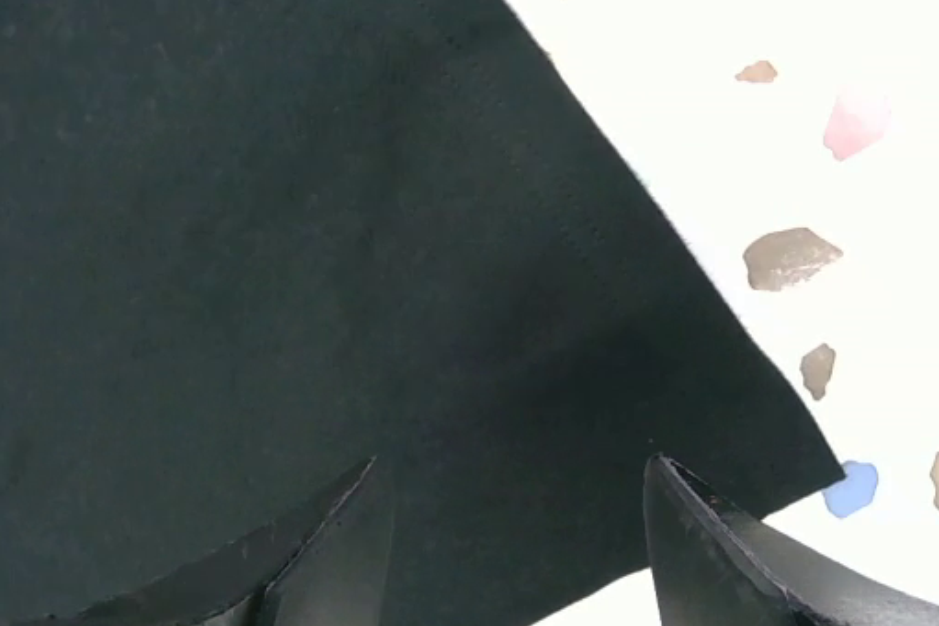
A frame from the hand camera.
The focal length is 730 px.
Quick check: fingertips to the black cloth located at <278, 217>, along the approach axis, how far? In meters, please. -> 0.065
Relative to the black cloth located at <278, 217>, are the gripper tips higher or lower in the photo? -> lower
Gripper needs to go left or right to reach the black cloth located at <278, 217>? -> left
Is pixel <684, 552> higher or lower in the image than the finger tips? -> lower
